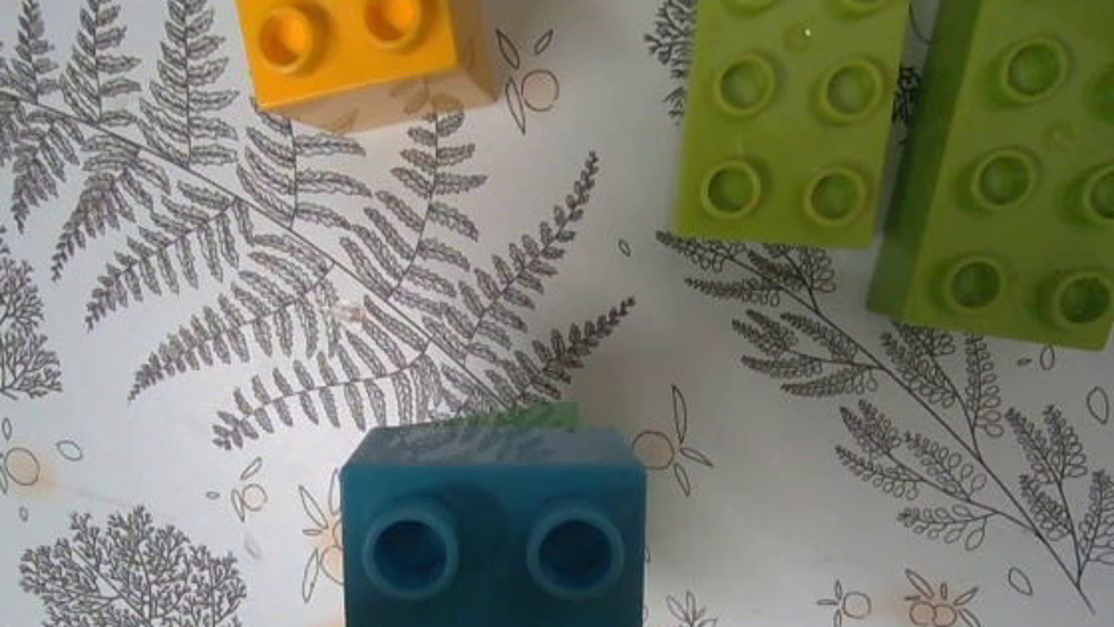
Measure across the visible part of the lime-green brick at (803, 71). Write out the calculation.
Real span ≈ 3.1 cm
Edge pixels: (696, 61), (894, 81)
Span in pixels = √((894 − 696)² + (81 − 61)²) = 199 px
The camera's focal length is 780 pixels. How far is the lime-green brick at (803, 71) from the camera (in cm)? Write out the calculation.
Depth = focal length × real span ÷ span in pixels = 780 × 3.1 ÷ 199 = 12.2 cm
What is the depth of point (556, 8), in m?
0.143
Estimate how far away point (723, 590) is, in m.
0.161
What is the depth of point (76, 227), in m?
0.166
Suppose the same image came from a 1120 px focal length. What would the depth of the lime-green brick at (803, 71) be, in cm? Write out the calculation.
Depth = focal length × real span ÷ span in pixels = 1120 × 3.1 ÷ 199 = 17.4 cm
